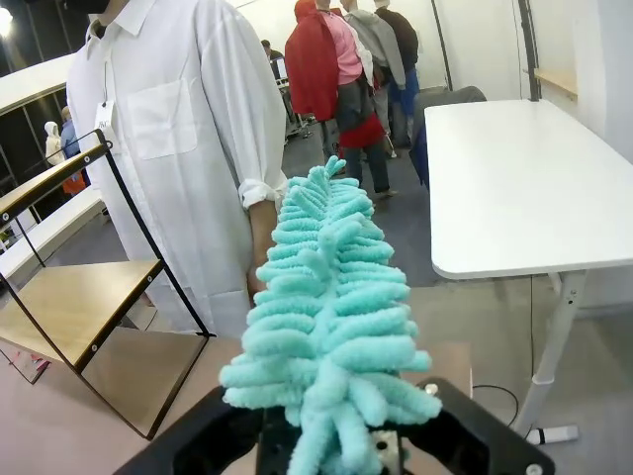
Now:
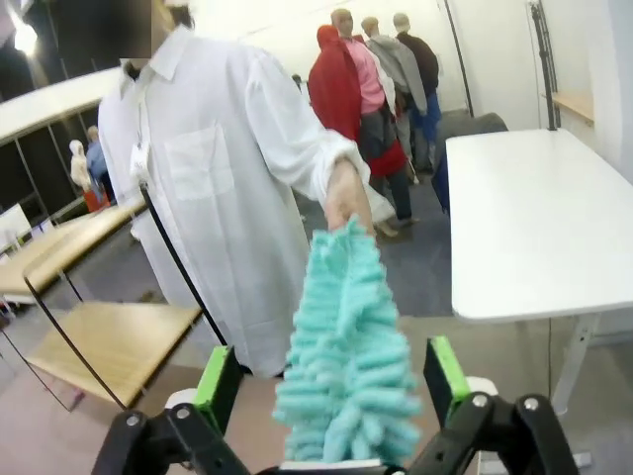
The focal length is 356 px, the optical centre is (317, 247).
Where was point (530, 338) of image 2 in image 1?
[511, 311]
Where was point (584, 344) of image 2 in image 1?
[572, 309]
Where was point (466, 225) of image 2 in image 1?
[443, 184]
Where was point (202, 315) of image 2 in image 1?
[162, 271]
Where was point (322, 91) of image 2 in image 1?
[299, 62]
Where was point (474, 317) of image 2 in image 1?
[453, 273]
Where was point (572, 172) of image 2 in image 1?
[553, 138]
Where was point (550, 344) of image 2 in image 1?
[532, 317]
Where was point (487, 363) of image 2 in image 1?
[467, 335]
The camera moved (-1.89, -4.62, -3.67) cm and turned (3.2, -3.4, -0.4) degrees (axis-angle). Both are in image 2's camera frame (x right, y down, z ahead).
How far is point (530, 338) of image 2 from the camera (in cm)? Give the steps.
In image 1: (511, 311)
Lens distortion: too large to triangulate
Depth ≈ 138.5 cm
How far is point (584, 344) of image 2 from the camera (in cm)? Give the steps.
In image 1: (572, 309)
Lens distortion: too large to triangulate
Depth ≈ 59.2 cm
